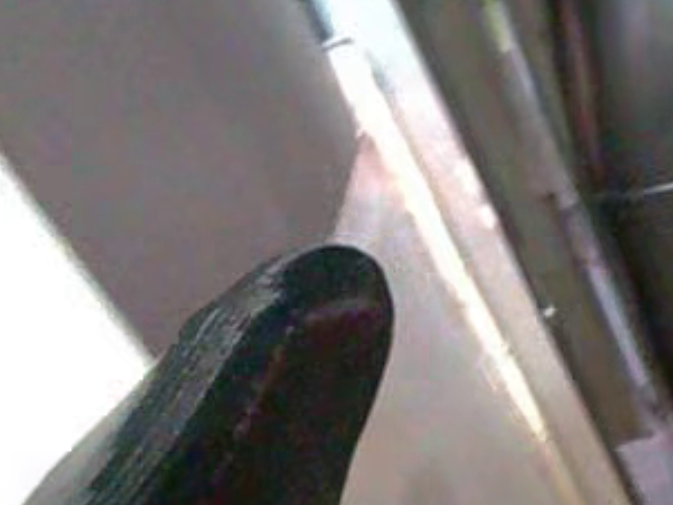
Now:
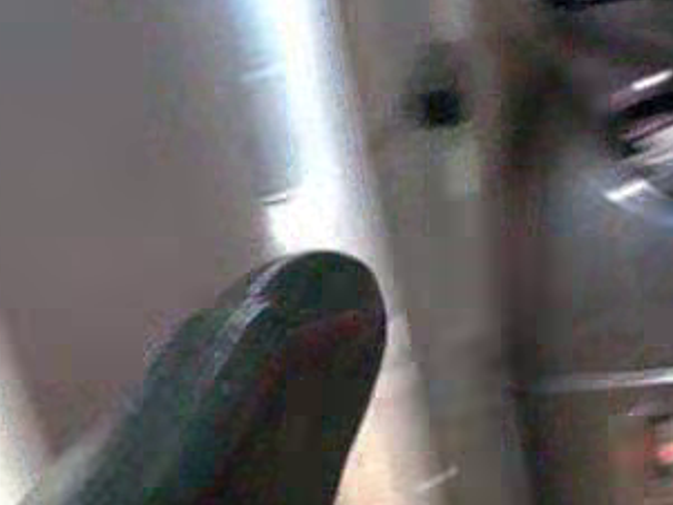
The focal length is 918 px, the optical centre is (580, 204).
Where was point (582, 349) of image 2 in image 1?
[664, 153]
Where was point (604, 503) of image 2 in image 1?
out of view
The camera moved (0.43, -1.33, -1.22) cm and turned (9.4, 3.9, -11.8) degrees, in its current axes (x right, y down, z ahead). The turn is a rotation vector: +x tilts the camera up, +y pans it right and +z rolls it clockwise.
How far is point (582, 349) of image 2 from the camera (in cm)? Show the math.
In image 1: (664, 153)
Lens distortion: small
Corrected for the turn = (664, 153) rotated by (-9.4, -3.9, 11.8) degrees = (595, 315)
Parallax in y = 315 - 349 = -34 px
Pixels from centre = 315 - 204 = 111 px
Depth = (focal length × move down - pixels from centre × move ahead) / parallax = (918 × (-1.33) - 111 × (-1.22)) / (-34) = (-1220.94 - (-135.42)) / (-34) = -1085.52 / (-34) = 31.9 cm
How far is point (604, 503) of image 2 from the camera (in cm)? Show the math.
In image 1: out of view, so can't triangulate
Depth by eye ≈ 33.5 cm
